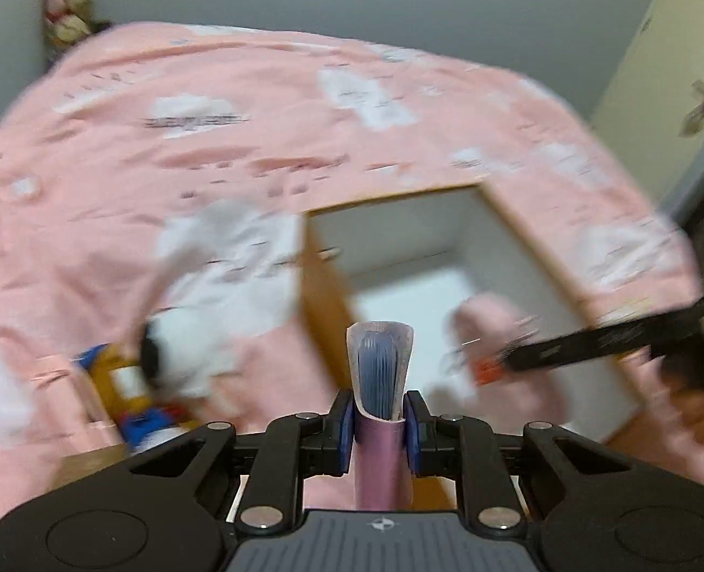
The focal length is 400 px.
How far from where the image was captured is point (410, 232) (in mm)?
439

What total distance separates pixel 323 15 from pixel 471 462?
2.152 metres

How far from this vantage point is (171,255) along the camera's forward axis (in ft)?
1.259

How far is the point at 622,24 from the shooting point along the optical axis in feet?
5.566

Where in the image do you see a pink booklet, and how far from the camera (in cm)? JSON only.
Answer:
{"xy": [378, 374], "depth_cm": 13.3}

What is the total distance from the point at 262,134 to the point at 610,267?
1.885 feet

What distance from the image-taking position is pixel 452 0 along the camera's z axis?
1.692m

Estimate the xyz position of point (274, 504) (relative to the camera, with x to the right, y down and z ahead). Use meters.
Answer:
(-0.014, 0.039, 0.064)

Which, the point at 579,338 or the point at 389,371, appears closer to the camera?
the point at 389,371

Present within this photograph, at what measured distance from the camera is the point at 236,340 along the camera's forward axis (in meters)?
0.375

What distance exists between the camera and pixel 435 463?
0.320 feet

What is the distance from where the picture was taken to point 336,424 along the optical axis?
10.9 cm

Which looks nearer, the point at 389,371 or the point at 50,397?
the point at 389,371

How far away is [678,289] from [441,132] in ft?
1.856

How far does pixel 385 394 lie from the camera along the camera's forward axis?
13.0 cm

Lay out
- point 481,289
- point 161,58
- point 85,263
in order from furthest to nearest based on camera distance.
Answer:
point 161,58 > point 481,289 > point 85,263

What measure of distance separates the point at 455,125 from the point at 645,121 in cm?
189.5

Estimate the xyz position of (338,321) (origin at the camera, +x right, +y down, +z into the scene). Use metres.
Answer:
(-0.011, 0.027, 0.312)
